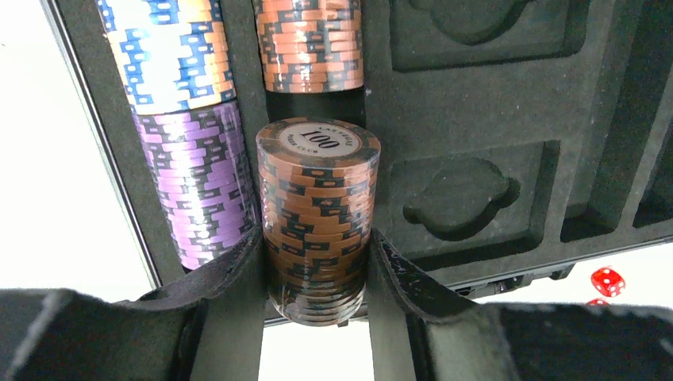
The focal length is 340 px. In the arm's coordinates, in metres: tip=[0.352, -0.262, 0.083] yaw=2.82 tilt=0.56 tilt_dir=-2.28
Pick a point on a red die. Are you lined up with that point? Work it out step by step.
Red die: at (609, 283)
Spot straight below the gripper: (321, 232)
Offset right in the image ≈ 0.259 m
Offset up in the image ≈ -0.104 m
Image right, in the arm's axes = (cos(yaw), sin(yaw)) = (cos(2.82), sin(2.82)) = (-0.949, 0.316)
Image up, in the arm's axes = (-sin(yaw), cos(yaw)) = (-0.316, -0.949)
Move = offset right × image right + offset up × image up = 0.259 × (-0.949, 0.316) + (-0.104) × (-0.316, -0.949) = (-0.213, 0.181) m
Goal = tip + move = (0.352, -0.262) + (-0.213, 0.181) = (0.139, -0.081) m
Distance to move = √((-0.213)² + 0.181²) = 0.280 m
Lined up (within 0.02 m)? 0.280 ≥ 0.02, so no
